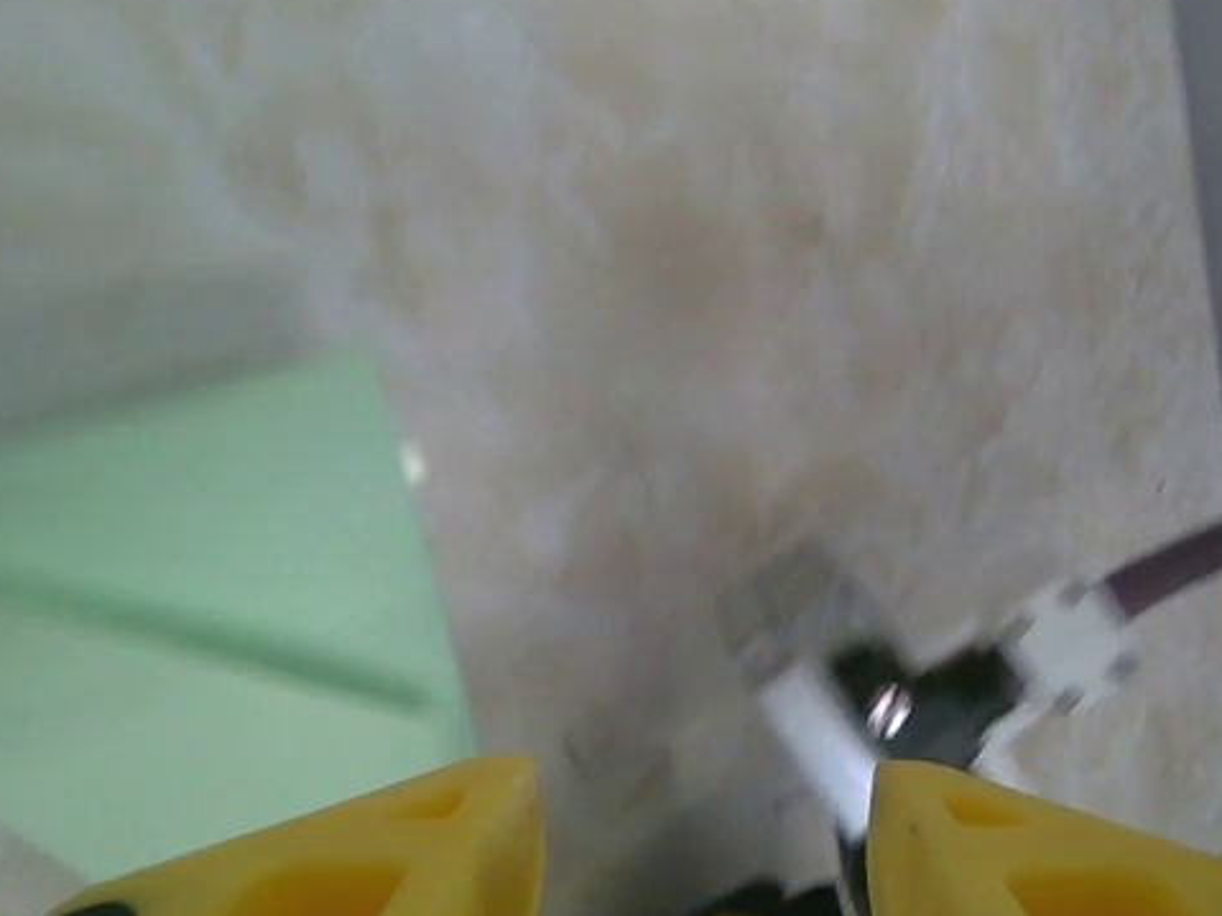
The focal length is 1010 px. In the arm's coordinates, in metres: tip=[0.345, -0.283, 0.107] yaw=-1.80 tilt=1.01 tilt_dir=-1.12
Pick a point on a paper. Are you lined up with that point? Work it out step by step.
Paper: at (159, 588)
Where the gripper would land if it went straight down: (232, 702)
Error right in the picture: about -0.011 m
Error up in the picture: about 0.018 m
Picture right, in the arm's axes = (cos(yaw), sin(yaw)) = (cos(-1.80), sin(-1.80)) = (-0.227, -0.974)
Picture up, in the arm's axes = (-sin(yaw), cos(yaw)) = (0.974, -0.227)
Move = error right * picture right + error up * picture up = -0.011 * (-0.227, -0.974) + 0.018 * (0.974, -0.227) = (0.020, 0.007) m
Goal = tip + move = (0.345, -0.283) + (0.020, 0.007) = (0.365, -0.276) m
Length of the move = sqrt(0.020^2 + 0.007^2) = 0.021 m
Lined up (within 0.02 m)? 0.021 >= 0.02, so no
